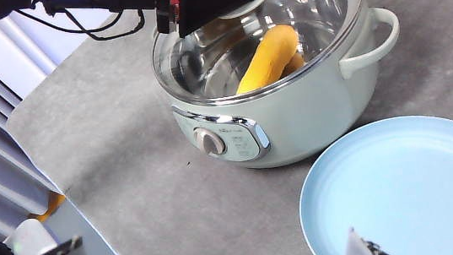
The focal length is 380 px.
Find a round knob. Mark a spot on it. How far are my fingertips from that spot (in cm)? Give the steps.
Where the fingertips would meet: pixel (219, 246), depth ~ 13.4 cm
Round knob: pixel (210, 143), depth ~ 41.0 cm
Forward = object depth - fingertip depth = 41.0 - 13.4 = 27.6 cm
Right of the fingertips ~ -1.0 cm
Down from the fingertips ~ -5.9 cm
Straight-line distance = sqrt(forward**2 + right**2 + down**2) = sqrt(27.6**2 + (-1.0)**2 + (-5.9)**2) = 28.2 cm
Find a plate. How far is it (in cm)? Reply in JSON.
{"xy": [400, 179], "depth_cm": 38.7}
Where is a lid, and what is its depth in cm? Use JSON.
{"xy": [201, 67], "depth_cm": 48.9}
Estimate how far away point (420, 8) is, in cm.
50.2
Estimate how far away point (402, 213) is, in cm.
37.0
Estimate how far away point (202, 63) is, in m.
0.491
